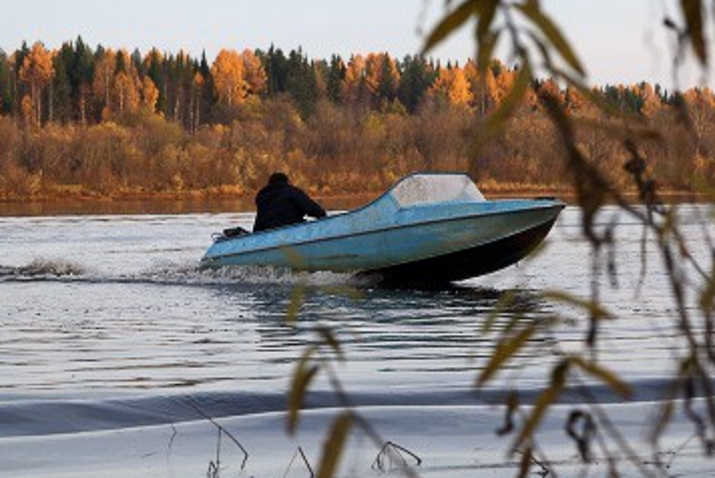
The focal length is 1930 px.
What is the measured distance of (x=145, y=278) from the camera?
30.2m

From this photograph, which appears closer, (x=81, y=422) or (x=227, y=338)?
(x=81, y=422)

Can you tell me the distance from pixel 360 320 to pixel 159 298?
5445 millimetres

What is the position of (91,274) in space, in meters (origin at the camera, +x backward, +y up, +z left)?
(-31.48, -0.57, 4.34)

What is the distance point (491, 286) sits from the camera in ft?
97.8

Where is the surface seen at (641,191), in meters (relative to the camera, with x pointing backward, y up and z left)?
(-2.96, 0.07, -0.44)

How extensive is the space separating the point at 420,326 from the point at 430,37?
18369mm

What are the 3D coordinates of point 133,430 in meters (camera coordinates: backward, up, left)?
(-11.02, -1.09, 1.28)

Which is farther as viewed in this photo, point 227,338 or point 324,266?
point 324,266

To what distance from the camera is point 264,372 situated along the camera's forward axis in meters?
15.3

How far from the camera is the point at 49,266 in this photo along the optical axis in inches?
1270

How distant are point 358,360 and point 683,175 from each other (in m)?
13.3

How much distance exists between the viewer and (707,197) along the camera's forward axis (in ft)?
9.48

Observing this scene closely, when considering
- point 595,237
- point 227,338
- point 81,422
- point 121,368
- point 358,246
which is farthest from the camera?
point 358,246

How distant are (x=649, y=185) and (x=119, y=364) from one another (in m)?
13.6

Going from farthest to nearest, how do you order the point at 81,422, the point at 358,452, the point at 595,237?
the point at 81,422, the point at 358,452, the point at 595,237

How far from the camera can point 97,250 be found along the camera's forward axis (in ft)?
131

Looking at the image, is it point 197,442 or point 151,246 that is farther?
point 151,246

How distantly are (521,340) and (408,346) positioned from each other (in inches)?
596

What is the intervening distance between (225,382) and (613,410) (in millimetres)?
3770

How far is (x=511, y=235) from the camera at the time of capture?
1011 inches

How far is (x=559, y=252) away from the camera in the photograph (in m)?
41.4

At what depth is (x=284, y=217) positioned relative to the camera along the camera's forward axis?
88.7ft
